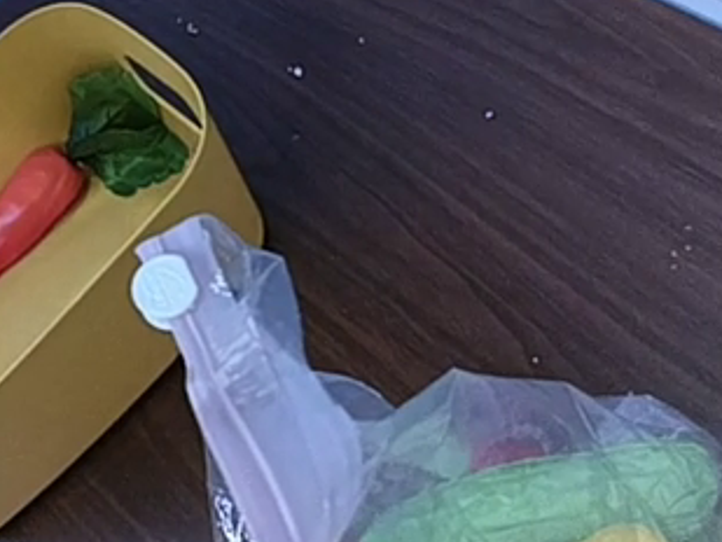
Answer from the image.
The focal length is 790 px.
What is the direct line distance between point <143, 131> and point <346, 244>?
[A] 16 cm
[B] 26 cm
A
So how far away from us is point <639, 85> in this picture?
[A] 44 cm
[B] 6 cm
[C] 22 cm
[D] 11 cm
A
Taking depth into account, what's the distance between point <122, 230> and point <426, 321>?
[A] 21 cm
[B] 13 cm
A
